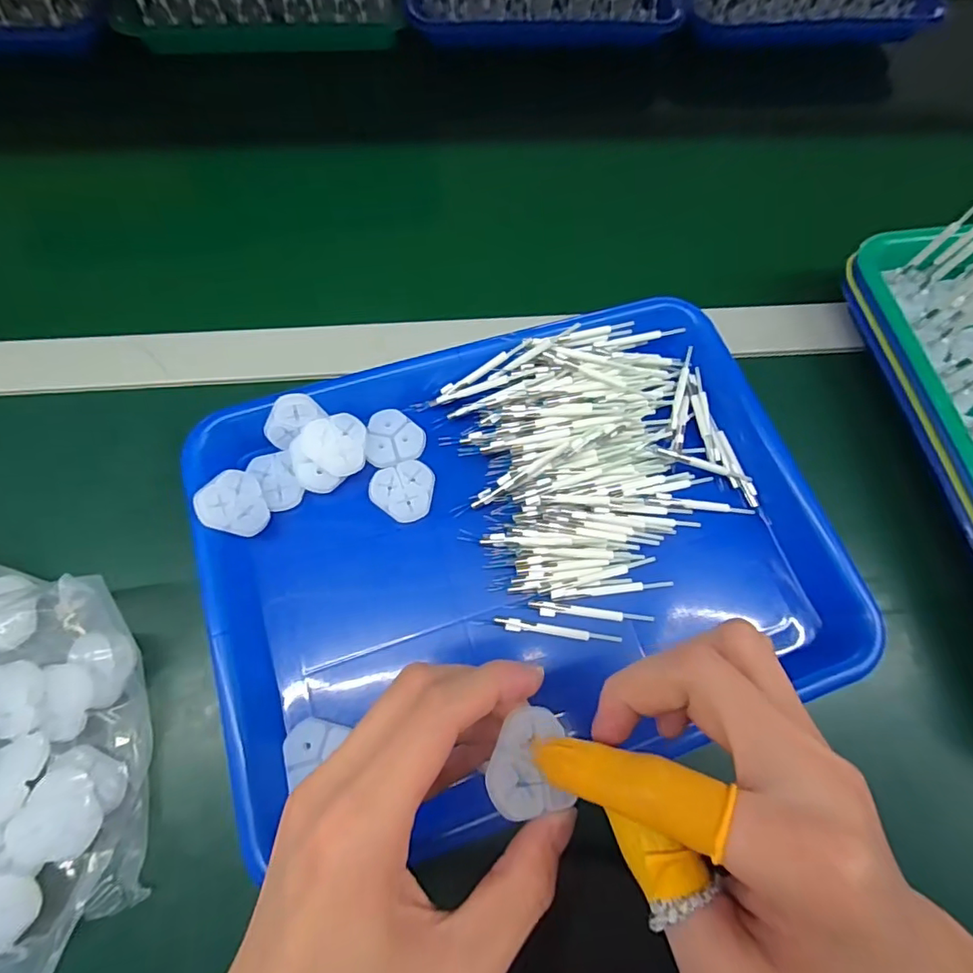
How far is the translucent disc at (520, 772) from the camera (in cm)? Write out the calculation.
Opposite edges: (529, 705), (529, 821)
True size ≈ 4.3 cm
Size in the image = 821 - 705 = 116 px
Focal length ≈ 530 px
Depth = focal length × true size / size in the image = 530 × 4.3 / 116 = 19.6 cm
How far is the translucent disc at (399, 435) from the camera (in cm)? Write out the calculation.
Opposite edges: (365, 438), (426, 438)
True size ≈ 3.6 cm
Size in the image = 426 - 365 = 61 px
Depth = focal length × true size / size in the image = 530 × 3.6 / 61 = 31.3 cm
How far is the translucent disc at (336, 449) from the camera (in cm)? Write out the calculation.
Opposite edges: (297, 439), (365, 439)
True size ≈ 3.9 cm
Size in the image = 365 - 297 = 68 px
Depth = focal length × true size / size in the image = 530 × 3.9 / 68 = 30.4 cm
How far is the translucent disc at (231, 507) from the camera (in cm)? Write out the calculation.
Opposite edges: (192, 503), (267, 503)
True size ≈ 4.0 cm
Size in the image = 267 - 192 = 75 px
Depth = focal length × true size / size in the image = 530 × 4.0 / 75 = 28.3 cm
